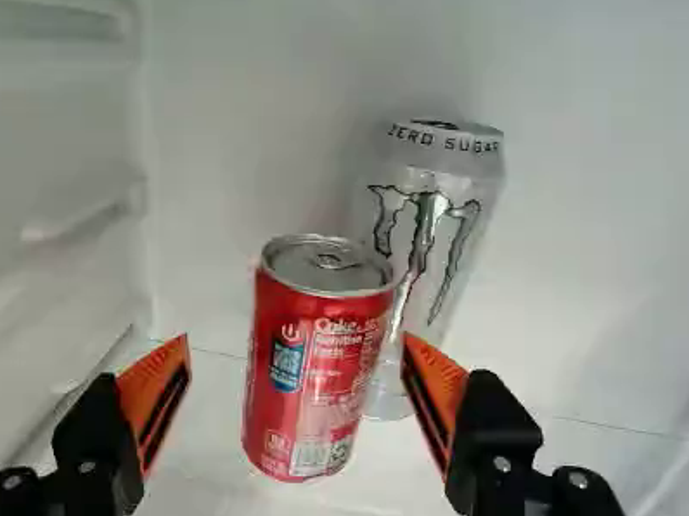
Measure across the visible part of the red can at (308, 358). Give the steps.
True span ≈ 5.0 cm
Edges: (250, 353), (375, 365)
Apparent span = √((375 − 250)² + (365 − 353)²) = 126 px
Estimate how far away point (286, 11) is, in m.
0.199
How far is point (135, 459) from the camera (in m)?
0.131
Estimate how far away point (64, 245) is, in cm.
19.0
